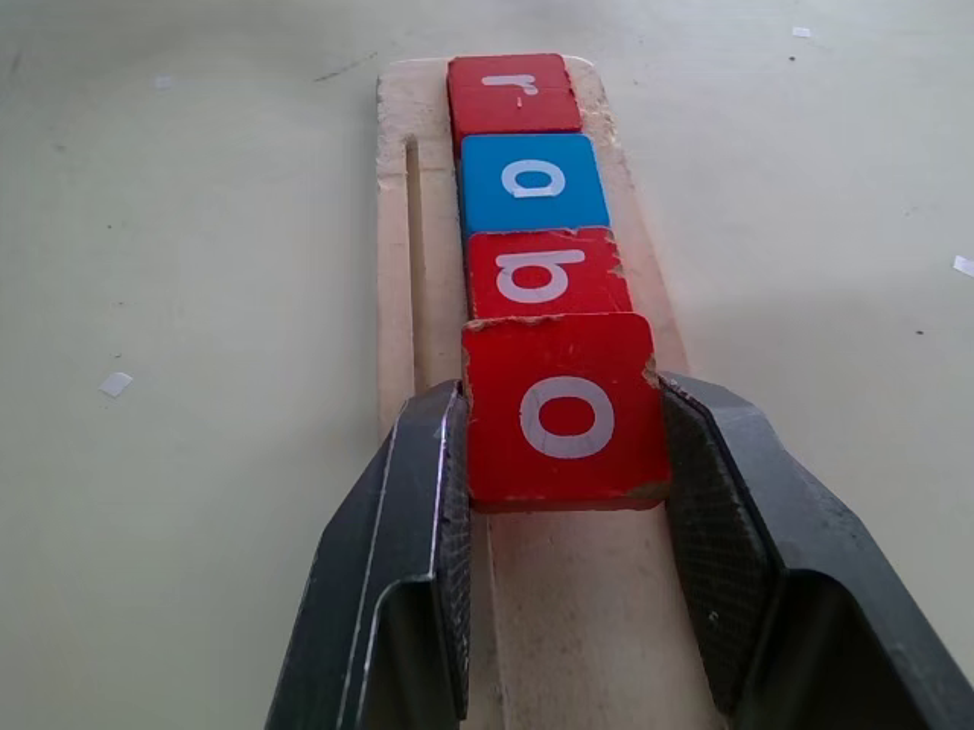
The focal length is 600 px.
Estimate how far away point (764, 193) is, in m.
0.15
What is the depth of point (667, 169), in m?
0.15
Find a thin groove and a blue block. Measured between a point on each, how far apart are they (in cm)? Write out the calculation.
Thin groove: at (414, 190), depth ≈ 14.0 cm
Blue block: at (536, 201), depth ≈ 12.8 cm
Gap in the image plane ≈ 2.8 cm
Depth gap = 14.0 - 12.8 = 1.2 cm
Distance = √(gap in the image plane² + depth gap²) = √(2.8² + 1.2²) = 3.0 cm
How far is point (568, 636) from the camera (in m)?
0.09
